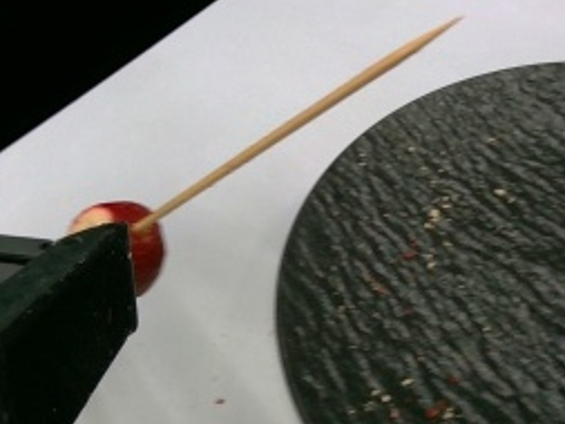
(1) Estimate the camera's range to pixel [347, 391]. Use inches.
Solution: 6.8in
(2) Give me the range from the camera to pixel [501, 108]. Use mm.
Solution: 221mm
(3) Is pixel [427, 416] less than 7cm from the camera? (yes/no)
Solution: no
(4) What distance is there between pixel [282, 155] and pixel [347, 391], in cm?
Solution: 15.7cm
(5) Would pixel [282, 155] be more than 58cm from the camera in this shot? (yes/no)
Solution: no
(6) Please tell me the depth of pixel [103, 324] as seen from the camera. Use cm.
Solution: 8.3cm
